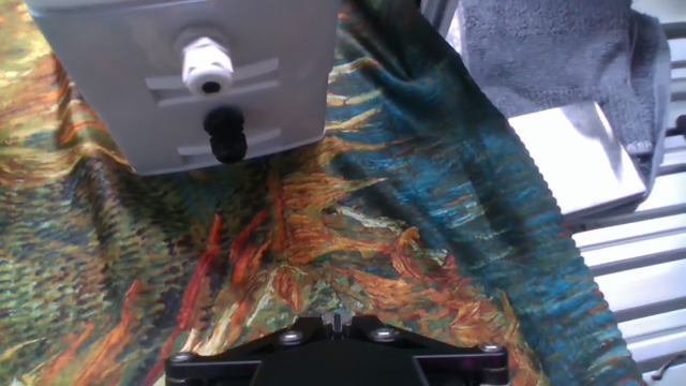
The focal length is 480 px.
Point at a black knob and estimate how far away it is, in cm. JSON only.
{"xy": [225, 119], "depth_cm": 35.3}
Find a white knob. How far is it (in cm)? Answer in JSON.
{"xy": [208, 68], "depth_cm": 26.7}
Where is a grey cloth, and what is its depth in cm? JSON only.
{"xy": [558, 53], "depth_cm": 48.2}
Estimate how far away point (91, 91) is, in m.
0.306
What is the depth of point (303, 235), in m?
0.403
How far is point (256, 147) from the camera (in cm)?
41.7
